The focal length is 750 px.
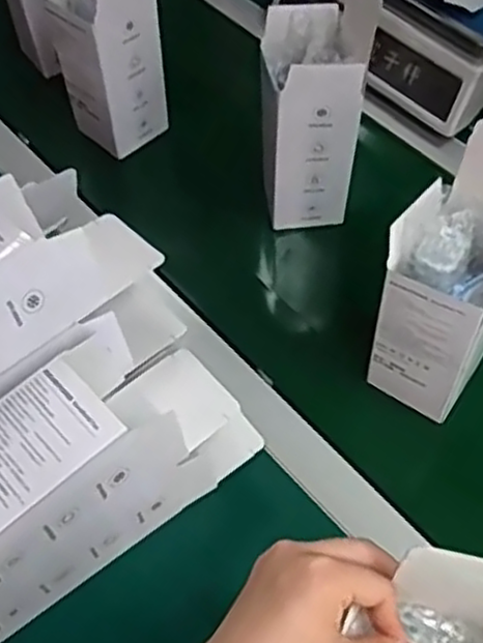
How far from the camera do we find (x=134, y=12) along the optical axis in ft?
2.226

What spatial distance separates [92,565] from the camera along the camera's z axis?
546 mm

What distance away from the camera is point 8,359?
48.0cm

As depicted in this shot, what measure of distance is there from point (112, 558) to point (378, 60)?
560 mm

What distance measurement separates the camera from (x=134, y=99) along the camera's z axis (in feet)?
2.460

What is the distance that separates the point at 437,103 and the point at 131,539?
51.8cm

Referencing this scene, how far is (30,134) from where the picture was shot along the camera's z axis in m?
1.784

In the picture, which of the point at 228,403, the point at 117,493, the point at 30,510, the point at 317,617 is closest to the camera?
the point at 317,617

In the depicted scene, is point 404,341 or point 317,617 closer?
point 317,617

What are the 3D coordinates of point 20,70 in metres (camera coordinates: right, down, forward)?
(-0.497, -0.564, 1.698)

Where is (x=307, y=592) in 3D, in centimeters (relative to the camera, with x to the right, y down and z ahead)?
(2.9, 11.9, 33.1)

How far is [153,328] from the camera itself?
605 mm

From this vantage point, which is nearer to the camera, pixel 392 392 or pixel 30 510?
pixel 30 510

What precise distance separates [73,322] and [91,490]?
0.111 meters

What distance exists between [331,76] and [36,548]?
15.95 inches

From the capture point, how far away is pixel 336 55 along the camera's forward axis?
586mm

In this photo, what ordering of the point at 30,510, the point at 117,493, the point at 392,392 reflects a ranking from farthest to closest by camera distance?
1. the point at 392,392
2. the point at 117,493
3. the point at 30,510

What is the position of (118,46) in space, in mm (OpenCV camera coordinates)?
(-112, -251, 685)

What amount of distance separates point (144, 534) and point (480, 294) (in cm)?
30.3

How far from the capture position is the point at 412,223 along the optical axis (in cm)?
50.4

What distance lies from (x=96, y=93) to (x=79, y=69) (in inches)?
1.10

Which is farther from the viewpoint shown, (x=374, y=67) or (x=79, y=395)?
(x=374, y=67)

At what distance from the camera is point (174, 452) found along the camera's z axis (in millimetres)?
512
